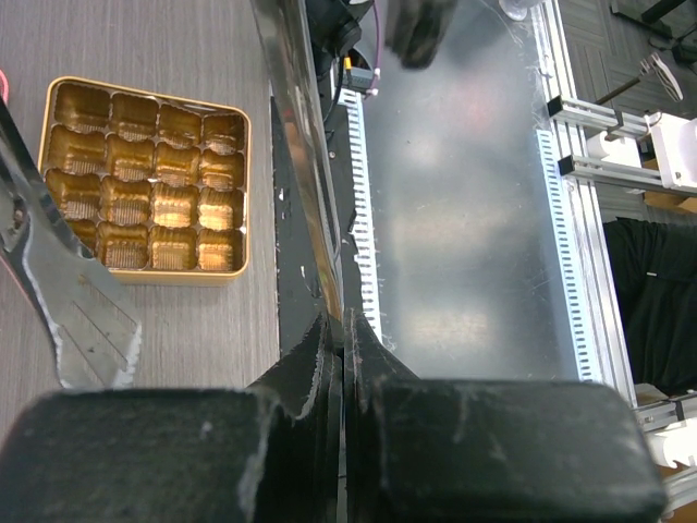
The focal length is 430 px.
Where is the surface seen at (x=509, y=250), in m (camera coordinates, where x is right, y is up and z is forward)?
(0.241, 0.021, 0.645)

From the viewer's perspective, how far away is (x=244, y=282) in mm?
470

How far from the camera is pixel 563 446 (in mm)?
32

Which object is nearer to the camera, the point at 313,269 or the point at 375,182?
the point at 313,269

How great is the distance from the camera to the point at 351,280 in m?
0.523

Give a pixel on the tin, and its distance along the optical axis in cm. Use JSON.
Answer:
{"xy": [142, 180], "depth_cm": 41.9}

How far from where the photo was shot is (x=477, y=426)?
33 millimetres

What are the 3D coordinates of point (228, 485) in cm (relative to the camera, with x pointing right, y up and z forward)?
(-0.9, -1.6, 3.0)

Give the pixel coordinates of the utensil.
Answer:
(300,142)

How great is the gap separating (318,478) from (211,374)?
0.407 m

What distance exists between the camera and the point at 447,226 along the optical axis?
0.605 metres

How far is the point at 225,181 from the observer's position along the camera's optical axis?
1.504 feet

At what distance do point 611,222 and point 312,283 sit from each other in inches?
34.64

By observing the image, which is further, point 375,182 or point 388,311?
point 375,182

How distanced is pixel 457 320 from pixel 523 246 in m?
0.181

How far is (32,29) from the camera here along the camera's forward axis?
1.425 ft

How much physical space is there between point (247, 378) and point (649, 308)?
3.124 feet

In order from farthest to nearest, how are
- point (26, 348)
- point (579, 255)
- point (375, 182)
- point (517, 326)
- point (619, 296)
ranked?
1. point (619, 296)
2. point (579, 255)
3. point (517, 326)
4. point (375, 182)
5. point (26, 348)

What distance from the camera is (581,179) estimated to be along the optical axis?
75.6cm
